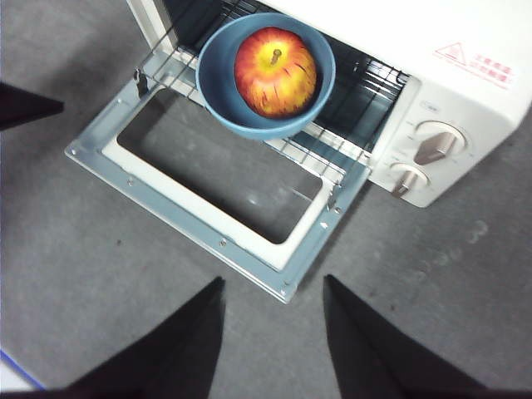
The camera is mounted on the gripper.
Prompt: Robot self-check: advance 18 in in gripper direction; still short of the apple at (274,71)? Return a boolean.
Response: False

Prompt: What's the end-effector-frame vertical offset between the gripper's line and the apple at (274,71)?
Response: Up by 2.3 in

